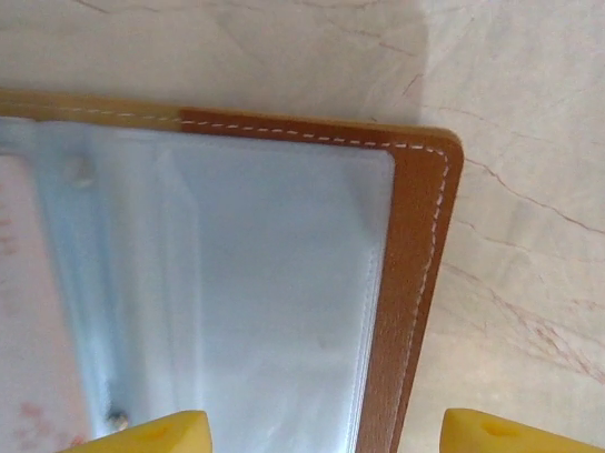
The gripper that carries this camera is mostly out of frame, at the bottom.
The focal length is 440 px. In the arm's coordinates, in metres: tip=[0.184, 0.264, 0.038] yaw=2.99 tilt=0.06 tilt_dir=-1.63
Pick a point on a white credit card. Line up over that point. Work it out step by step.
White credit card: pixel (26, 402)
Going straight down, the gripper lands at: (325, 384)
Offset right in the image ≈ -0.075 m
Offset up in the image ≈ -0.004 m
Image right, in the arm's axes = (cos(yaw), sin(yaw)) = (cos(2.99), sin(2.99)) = (-0.989, 0.151)
Image up, in the arm's axes = (-sin(yaw), cos(yaw)) = (-0.151, -0.989)
Move = offset right × image right + offset up × image up = -0.075 × (-0.989, 0.151) + (-0.004) × (-0.151, -0.989) = (0.075, -0.007) m
Target = tip + move = (0.184, 0.264) + (0.075, -0.007) = (0.259, 0.257) m
Distance to move = √(0.075² + (-0.007)²) = 0.075 m
Lined up already (within 0.02 m)? 0.075 ≥ 0.02, so no
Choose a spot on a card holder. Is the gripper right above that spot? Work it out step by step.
Card holder: pixel (248, 258)
Going straight down, the gripper lands at: (325, 384)
Offset right in the image ≈ -0.016 m
Offset up in the image ≈ 0.034 m
Image right, in the arm's axes = (cos(yaw), sin(yaw)) = (cos(2.99), sin(2.99)) = (-0.989, 0.151)
Image up, in the arm's axes = (-sin(yaw), cos(yaw)) = (-0.151, -0.989)
Move = offset right × image right + offset up × image up = -0.016 × (-0.989, 0.151) + 0.034 × (-0.151, -0.989) = (0.011, -0.036) m
Target = tip + move = (0.184, 0.264) + (0.011, -0.036) = (0.195, 0.228) m
Distance to move = √(0.011² + (-0.036)²) = 0.038 m
Lined up (within 0.02 m)? 0.038 ≥ 0.02, so no
